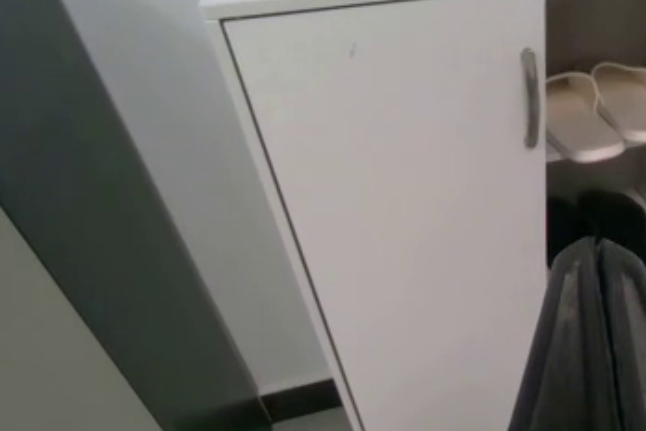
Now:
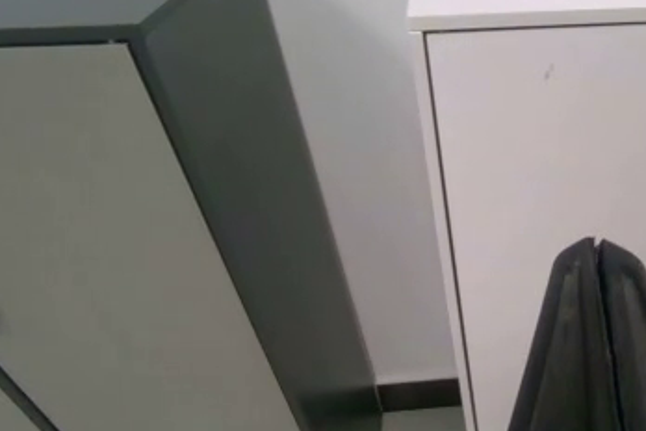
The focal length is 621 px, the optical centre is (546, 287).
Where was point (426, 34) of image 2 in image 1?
[223, 22]
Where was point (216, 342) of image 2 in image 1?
[58, 362]
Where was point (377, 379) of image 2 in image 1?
[260, 390]
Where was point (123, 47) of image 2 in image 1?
out of view
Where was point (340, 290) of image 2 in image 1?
[201, 302]
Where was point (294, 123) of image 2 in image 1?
[117, 134]
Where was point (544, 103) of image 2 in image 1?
[354, 80]
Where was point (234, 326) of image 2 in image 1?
[76, 341]
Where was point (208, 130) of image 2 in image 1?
[8, 141]
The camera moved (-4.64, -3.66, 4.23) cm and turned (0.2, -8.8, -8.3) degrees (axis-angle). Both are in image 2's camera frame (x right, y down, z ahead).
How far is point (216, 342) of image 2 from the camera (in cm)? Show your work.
Match in image 1: (58, 362)
Lens distortion: small
Without the rotation = (58, 362) rotated by (-0.2, 8.8, 8.3) degrees = (191, 299)
Parallax in y = 299 - 342 = -43 px
Pixels from centre = 299 - 287 = 12 px
Depth = (focal length * move down - pixels from centre * move ahead) / parallax = (621 * (-3.66) - 12 * 4.23) / (-43) = (-2272.86 - 50.76) / (-43) = -2323.62 / (-43) = 54.0 cm
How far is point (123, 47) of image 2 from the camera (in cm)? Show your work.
Match in image 1: out of view, so can't triangulate
Depth by eye ~ 37.6 cm
